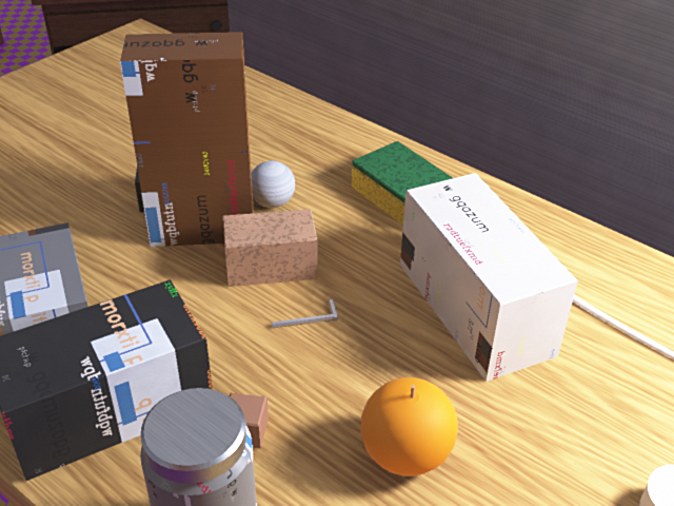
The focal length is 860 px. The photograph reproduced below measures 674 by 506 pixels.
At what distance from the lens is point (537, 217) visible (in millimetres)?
796

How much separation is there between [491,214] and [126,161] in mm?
381

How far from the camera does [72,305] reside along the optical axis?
666 millimetres

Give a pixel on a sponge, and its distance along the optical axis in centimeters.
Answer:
[393, 176], 78.8 centimeters

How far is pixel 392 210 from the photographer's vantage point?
30.92 inches

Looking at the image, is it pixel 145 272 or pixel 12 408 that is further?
pixel 145 272

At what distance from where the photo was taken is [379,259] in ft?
2.452

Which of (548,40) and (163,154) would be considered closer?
(163,154)

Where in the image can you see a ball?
(272,183)

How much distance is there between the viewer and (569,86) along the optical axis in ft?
3.036

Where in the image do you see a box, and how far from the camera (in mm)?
(270, 247), 697 mm

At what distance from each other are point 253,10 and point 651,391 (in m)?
0.790

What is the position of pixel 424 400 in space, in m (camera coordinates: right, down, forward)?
(0.056, 0.094, 0.553)

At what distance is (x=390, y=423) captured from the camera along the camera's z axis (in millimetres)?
545

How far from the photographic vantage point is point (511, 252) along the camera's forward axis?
632mm

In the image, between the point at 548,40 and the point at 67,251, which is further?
the point at 548,40

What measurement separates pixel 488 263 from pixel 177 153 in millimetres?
263

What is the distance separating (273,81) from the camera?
981mm

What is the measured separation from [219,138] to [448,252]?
0.667ft

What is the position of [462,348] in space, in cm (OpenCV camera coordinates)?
(9.7, 7.4, 66.5)
